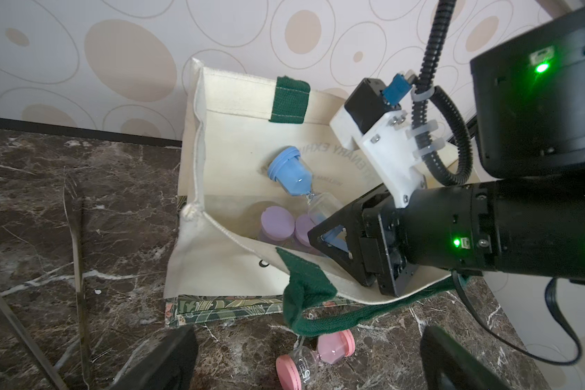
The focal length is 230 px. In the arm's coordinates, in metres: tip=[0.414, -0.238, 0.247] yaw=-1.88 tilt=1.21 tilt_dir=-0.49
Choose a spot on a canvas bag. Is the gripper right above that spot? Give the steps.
Canvas bag: at (233, 137)
Where the gripper would land: (218, 387)
Error right in the image ≈ -0.053 m (measured parallel to the ground, though from here the point appears right of the landing spot)
Error up in the image ≈ 0.165 m
Image right, in the arm's axes = (cos(yaw), sin(yaw)) = (cos(-1.88), sin(-1.88)) = (-0.304, -0.953)
Image up, in the arm's axes = (-sin(yaw), cos(yaw)) = (0.953, -0.304)
Move = error right × image right + error up × image up = -0.053 × (-0.304, -0.953) + 0.165 × (0.953, -0.304) = (0.173, 0.000) m
Target = tip + move = (0.414, -0.238) + (0.173, 0.000) = (0.587, -0.238) m
Distance to move = √(0.173² + 0.000²) = 0.173 m
Lined up (within 0.02 m)? 0.173 ≥ 0.02, so no
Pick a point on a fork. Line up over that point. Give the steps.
Fork: at (71, 189)
Where the gripper would land: (218, 387)
Error right in the image ≈ -0.228 m
Error up in the image ≈ 0.187 m
Image right, in the arm's axes = (cos(yaw), sin(yaw)) = (cos(-1.88), sin(-1.88)) = (-0.304, -0.953)
Image up, in the arm's axes = (-sin(yaw), cos(yaw)) = (0.953, -0.304)
Move = error right × image right + error up × image up = -0.228 × (-0.304, -0.953) + 0.187 × (0.953, -0.304) = (0.248, 0.160) m
Target = tip + move = (0.414, -0.238) + (0.248, 0.160) = (0.662, -0.078) m
Distance to move = √(0.248² + 0.160²) = 0.295 m
Already lined up (within 0.02 m)? 0.295 ≥ 0.02, so no
